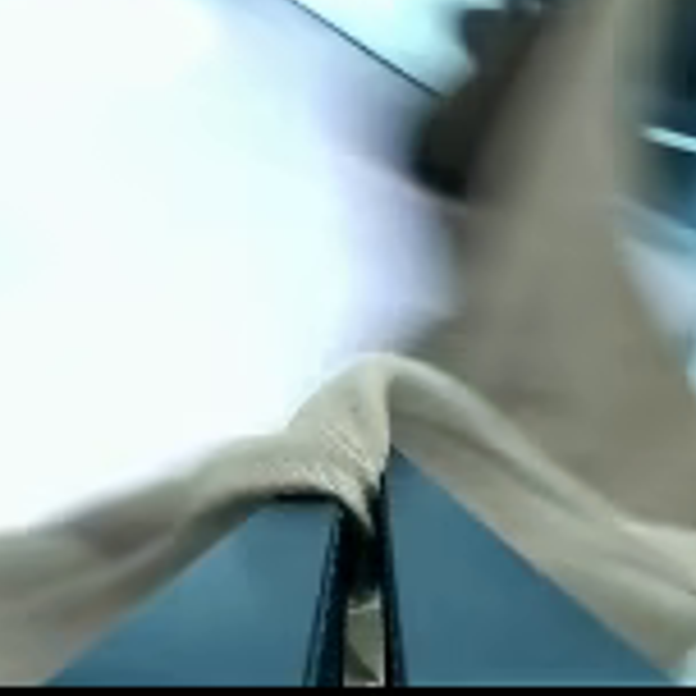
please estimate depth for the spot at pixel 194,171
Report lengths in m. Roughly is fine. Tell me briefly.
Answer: The depth of the spot at pixel 194,171 is 0.99 meters.
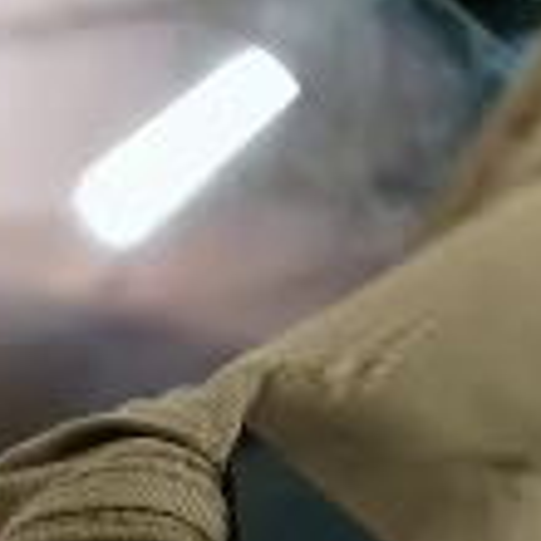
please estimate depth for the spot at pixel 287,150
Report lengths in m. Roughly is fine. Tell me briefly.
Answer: The depth of the spot at pixel 287,150 is 0.97 meters.
